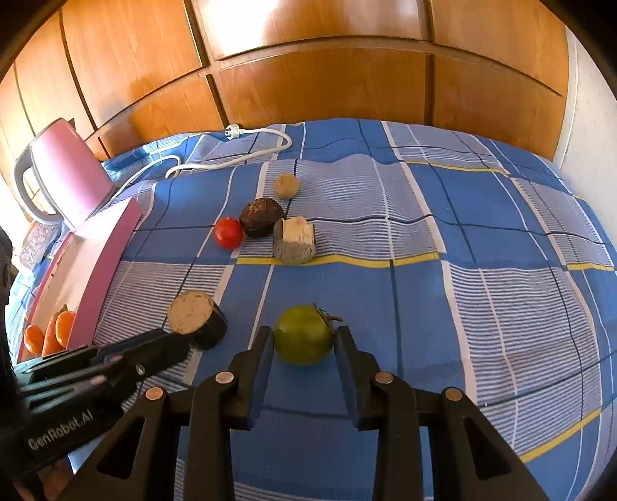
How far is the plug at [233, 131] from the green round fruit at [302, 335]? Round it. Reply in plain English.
As the crow flies, the plug at [233, 131] to the green round fruit at [302, 335] is 42cm.
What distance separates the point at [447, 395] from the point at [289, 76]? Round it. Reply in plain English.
The distance from the point at [447, 395] to the point at [289, 76] is 45cm.
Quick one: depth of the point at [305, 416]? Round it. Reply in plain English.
The camera is separated from the point at [305, 416] by 11cm.
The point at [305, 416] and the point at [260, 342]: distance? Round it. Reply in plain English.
The distance separating the point at [305, 416] and the point at [260, 342] is roughly 5cm.
